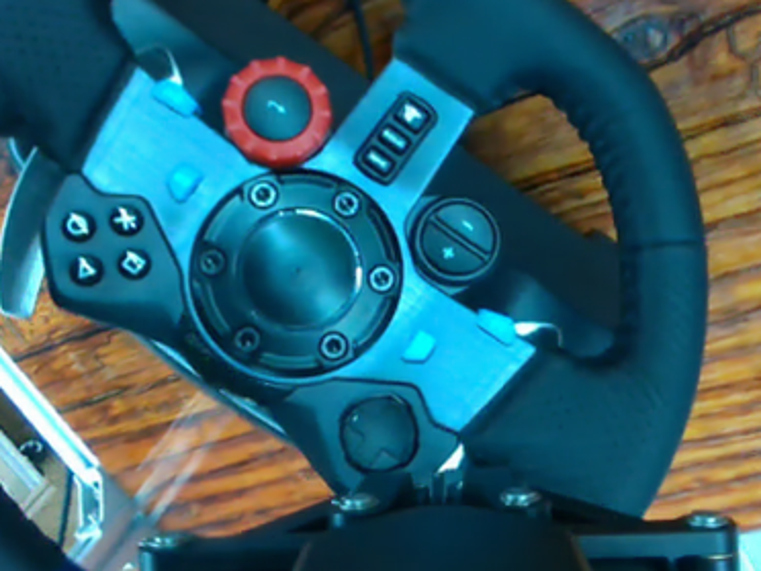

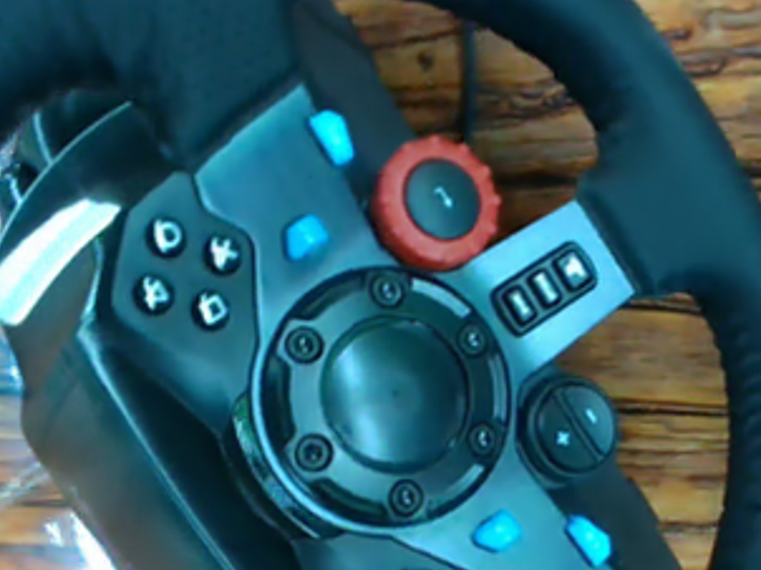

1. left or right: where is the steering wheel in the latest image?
left
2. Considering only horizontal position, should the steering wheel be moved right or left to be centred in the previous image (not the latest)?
right
